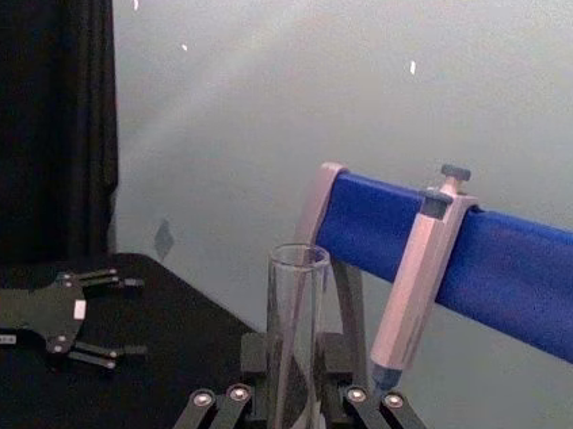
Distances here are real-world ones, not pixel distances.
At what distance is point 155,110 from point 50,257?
39.8 cm

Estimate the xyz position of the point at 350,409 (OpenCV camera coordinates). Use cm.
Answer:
(1.6, 4.8, 13.6)

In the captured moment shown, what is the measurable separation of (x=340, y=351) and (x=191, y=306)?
668mm

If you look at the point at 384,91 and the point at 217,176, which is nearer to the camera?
the point at 384,91

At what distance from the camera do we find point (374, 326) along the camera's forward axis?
564 mm

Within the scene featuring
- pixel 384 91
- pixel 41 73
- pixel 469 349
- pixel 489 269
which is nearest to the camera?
pixel 489 269

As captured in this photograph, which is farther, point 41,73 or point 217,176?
point 41,73

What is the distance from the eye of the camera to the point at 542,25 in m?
0.407

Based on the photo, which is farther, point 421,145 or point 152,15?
point 152,15

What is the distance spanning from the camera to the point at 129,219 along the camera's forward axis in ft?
3.382

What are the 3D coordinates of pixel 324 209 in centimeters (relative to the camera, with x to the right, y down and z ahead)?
(3.1, -0.5, 44.5)

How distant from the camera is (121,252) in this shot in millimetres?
987

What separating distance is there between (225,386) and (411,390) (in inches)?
8.01

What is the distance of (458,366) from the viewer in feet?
1.637

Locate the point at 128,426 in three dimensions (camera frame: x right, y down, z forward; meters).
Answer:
(-0.154, 0.206, 0.524)

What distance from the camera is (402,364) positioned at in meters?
0.350

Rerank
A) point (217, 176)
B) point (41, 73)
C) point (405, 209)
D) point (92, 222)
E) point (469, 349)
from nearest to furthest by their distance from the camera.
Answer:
1. point (405, 209)
2. point (469, 349)
3. point (217, 176)
4. point (41, 73)
5. point (92, 222)

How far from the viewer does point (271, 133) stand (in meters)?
0.676

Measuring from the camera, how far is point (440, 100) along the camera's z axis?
48.3 centimetres

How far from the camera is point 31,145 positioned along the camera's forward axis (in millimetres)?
990

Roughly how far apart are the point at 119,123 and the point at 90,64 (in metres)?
0.125

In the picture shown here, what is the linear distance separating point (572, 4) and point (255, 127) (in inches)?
15.85

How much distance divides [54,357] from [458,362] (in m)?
0.347
